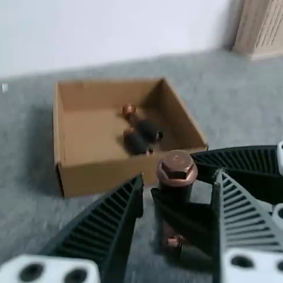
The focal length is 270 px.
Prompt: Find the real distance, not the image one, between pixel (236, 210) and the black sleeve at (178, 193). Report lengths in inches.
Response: 1.4

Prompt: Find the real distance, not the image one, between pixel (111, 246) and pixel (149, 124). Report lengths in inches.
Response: 10.2

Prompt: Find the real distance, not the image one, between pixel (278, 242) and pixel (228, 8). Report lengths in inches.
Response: 24.6

